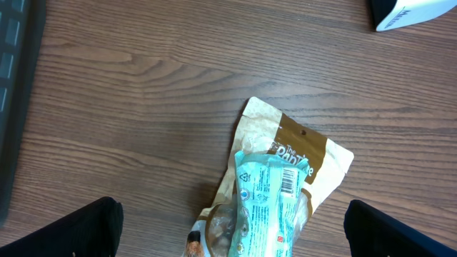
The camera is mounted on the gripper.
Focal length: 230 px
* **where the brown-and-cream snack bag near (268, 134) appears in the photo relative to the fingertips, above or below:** above
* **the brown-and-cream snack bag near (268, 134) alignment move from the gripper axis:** right 0.045m, down 0.048m
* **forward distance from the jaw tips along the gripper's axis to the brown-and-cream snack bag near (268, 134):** 0.162m
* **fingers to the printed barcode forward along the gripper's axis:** 0.128m
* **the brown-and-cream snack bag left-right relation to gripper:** right
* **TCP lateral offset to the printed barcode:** right 0.064m
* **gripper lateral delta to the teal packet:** right 0.043m
